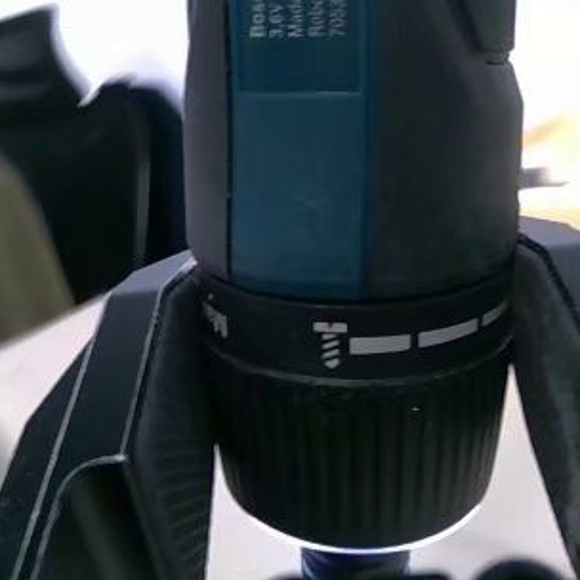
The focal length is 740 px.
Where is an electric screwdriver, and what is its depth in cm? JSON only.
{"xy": [355, 113], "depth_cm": 7.0}
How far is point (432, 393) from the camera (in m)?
0.079
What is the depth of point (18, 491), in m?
0.062
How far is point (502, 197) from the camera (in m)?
0.078
